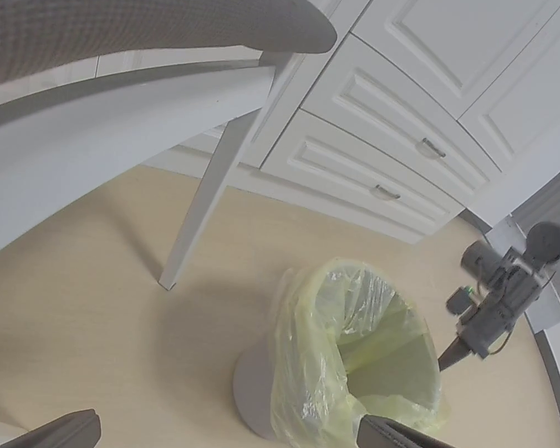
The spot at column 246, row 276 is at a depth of 58.5 centimeters.
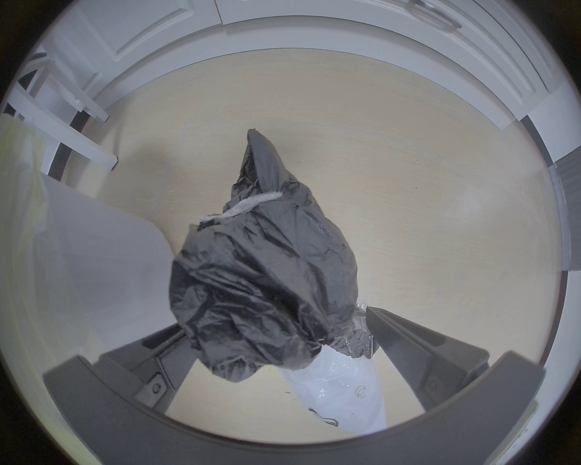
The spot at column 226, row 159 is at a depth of 17.5 centimeters.
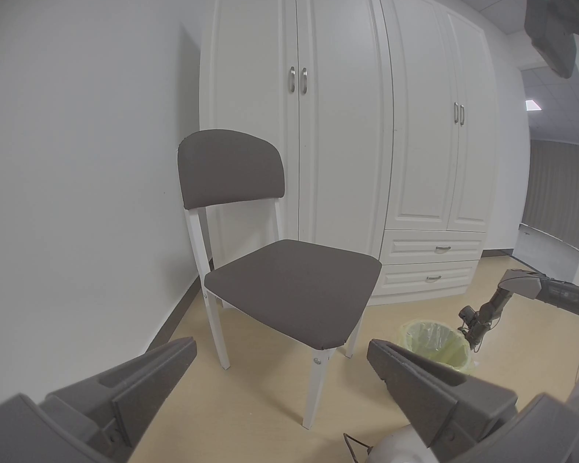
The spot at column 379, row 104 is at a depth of 67.5 centimeters.
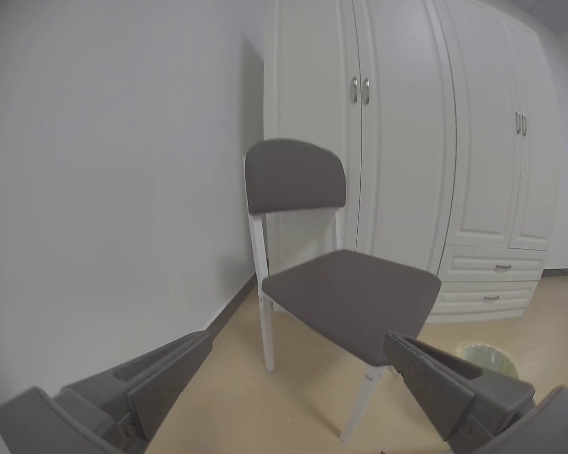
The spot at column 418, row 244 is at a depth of 69.8 centimeters.
